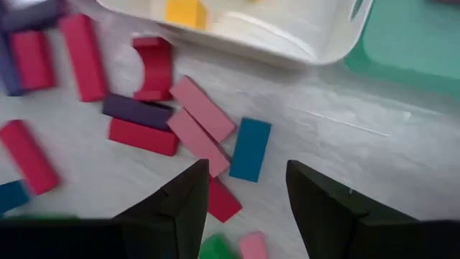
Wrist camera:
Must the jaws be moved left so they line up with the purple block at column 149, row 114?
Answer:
Yes
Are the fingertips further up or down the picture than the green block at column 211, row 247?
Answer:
Up
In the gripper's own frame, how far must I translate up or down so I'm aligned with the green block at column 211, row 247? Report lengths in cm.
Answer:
Down 14.4 cm
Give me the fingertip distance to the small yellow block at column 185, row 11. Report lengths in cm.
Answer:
16.6 cm
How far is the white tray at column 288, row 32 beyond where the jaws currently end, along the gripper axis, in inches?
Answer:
5.8 in
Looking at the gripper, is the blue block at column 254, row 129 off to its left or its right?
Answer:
Right
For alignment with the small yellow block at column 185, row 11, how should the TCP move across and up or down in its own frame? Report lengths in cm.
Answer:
Left 4.9 cm; up 8.2 cm
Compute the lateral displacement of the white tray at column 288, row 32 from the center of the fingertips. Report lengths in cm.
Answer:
Right 4.7 cm
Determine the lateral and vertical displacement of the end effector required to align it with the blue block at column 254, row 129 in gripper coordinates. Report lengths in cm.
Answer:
Right 1.4 cm; down 2.5 cm
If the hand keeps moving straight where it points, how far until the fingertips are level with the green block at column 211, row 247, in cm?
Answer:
8.9 cm
